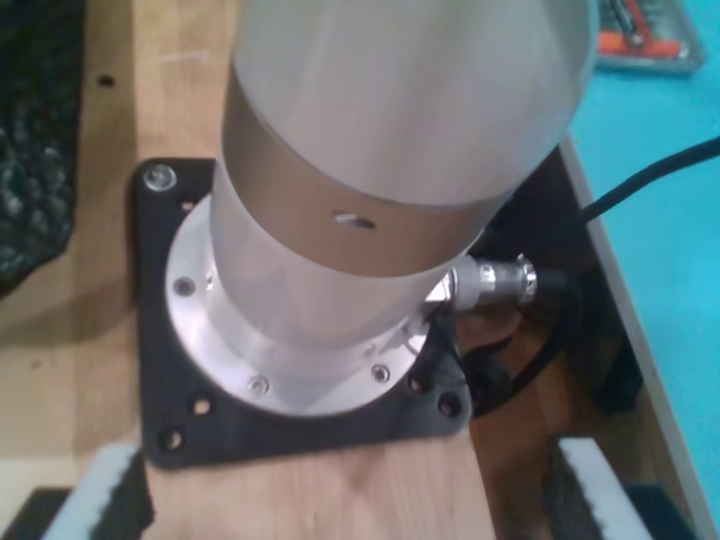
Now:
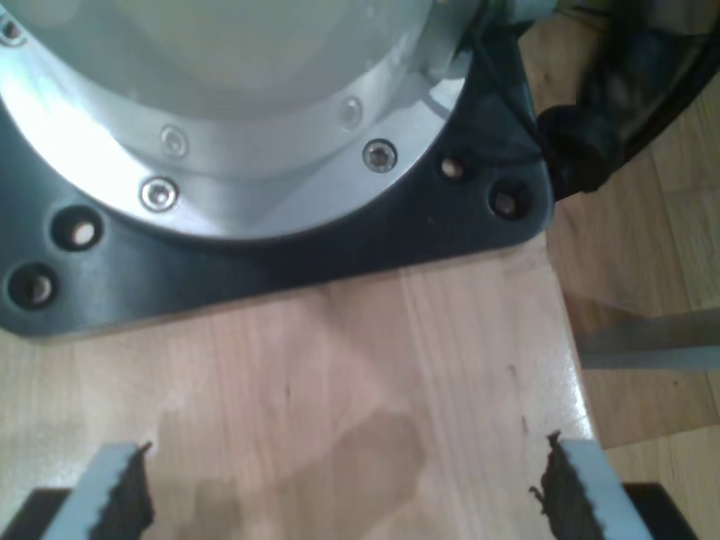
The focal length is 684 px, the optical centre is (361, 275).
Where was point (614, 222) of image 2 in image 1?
[507, 453]
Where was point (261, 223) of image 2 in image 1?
[312, 407]
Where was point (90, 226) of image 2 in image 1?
[207, 402]
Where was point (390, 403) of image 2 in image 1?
[377, 528]
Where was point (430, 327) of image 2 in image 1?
[402, 481]
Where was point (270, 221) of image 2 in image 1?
[317, 406]
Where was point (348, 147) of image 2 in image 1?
[363, 367]
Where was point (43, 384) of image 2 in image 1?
[166, 500]
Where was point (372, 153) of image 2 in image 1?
[377, 371]
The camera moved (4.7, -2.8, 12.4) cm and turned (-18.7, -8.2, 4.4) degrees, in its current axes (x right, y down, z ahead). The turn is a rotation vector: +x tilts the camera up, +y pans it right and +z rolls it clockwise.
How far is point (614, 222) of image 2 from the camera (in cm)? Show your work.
In image 1: (507, 453)
Lens distortion: small
Without the rotation = (507, 453) rotated by (18.7, 8.2, -4.4) degrees = (613, 213)
Parallax in y = 213 - 222 = -9 px, too small to triangulate
Depth ~ 96.1 cm
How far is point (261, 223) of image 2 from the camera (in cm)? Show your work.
In image 1: (312, 407)
Lens distortion: small
Without the rotation = (312, 407) rotated by (18.7, 8.2, -4.4) degrees = (412, 181)
Parallax in x = 412 - 261 = 151 px
Pixels from centre = 412 - 361 = 51 px
Depth = (focal length * move right - pixels from centre * move ahead) / parallax = (684 * 4.7 - 51 * 12.4) / 151 = (3214.8 - 632.4) / 151 = 2582.4 / 151 = 17.1 cm
